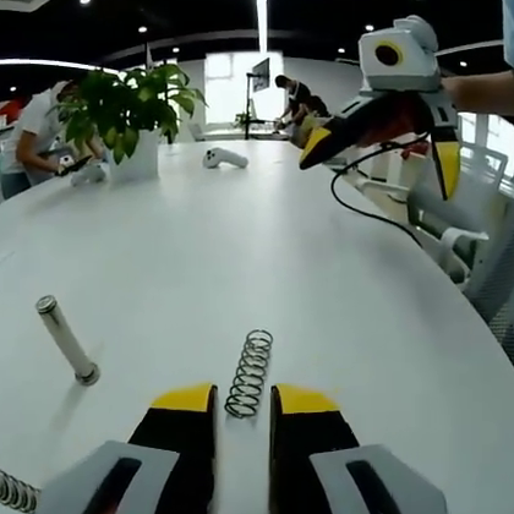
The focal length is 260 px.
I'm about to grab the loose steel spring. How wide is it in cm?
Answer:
approximately 1.7 centimeters
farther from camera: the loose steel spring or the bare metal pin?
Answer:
the loose steel spring
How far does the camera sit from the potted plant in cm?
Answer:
approximately 46.2 centimeters
